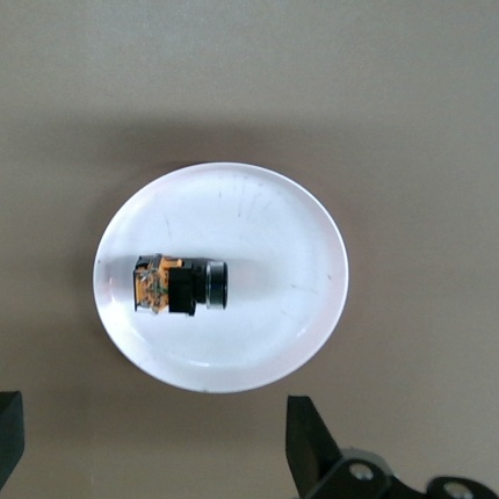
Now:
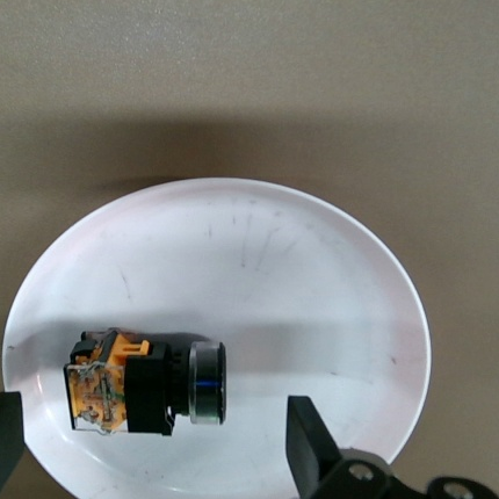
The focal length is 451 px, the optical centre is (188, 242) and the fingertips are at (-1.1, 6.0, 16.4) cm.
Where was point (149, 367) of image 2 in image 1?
[182, 274]
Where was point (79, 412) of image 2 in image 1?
[140, 300]
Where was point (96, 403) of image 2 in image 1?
[150, 294]
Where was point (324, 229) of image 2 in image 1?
[288, 195]
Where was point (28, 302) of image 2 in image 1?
[109, 236]
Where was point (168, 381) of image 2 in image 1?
[193, 282]
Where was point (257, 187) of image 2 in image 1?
[249, 168]
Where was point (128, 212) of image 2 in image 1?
[171, 182]
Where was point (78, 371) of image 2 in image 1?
[141, 274]
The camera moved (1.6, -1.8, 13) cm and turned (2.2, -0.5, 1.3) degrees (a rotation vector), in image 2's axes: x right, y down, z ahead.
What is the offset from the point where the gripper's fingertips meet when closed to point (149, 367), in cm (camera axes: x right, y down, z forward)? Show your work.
In image 1: (182, 274)
Lens distortion: small
Without the rotation = (182, 274) rotated by (-2.2, 0.5, -1.3) degrees = (187, 292)
Parallax in y = 292 − 367 = -75 px
Pixels from centre = 292 − 242 = 50 px
Depth = (focal length × move down − pixels from centre × move ahead) / parallax = (451 × (-1.8) − 50 × 13) / (-75) = (-811.8 − 650) / (-75) = -1461.8 / (-75) = 19.5 cm
Right of the camera = (x − centre x) × depth / focal length = (149 − 188) × 19.5 / 451 = -1.7 cm
Down from the camera = (y − centre y) × depth / focal length = (367 − 242) × 19.5 / 451 = 5.4 cm
From the fingertips = (right, down, depth) − fingertips = (-1.7, 5.4, 19.5) − (-1.1, 6.0, 16.4) = (-0.6, -0.6, 3.1) cm
Between the fingers? no
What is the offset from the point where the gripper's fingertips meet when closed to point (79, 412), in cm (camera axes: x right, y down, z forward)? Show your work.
In image 1: (140, 300)
Lens distortion: small
Without the rotation = (140, 300) rotated by (-2.2, 0.5, -1.3) degrees = (145, 319)
Parallax in y = 319 − 412 = -93 px
Pixels from centre = 319 − 242 = 77 px
Depth = (focal length × move down − pixels from centre × move ahead) / parallax = (451 × (-1.8) − 77 × 13) / (-93) = (-811.8 − 1001) / (-93) = -1812.8 / (-93) = 19.5 cm
Right of the camera = (x − centre x) × depth / focal length = (79 − 188) × 19.5 / 451 = -4.7 cm
Down from the camera = (y − centre y) × depth / focal length = (412 − 242) × 19.5 / 451 = 7.4 cm
From the fingertips = (right, down, depth) − fingertips = (-4.7, 7.4, 19.5) − (-1.1, 6.0, 16.4) = (-3.6, 1.4, 3.1) cm
Between the fingers? no
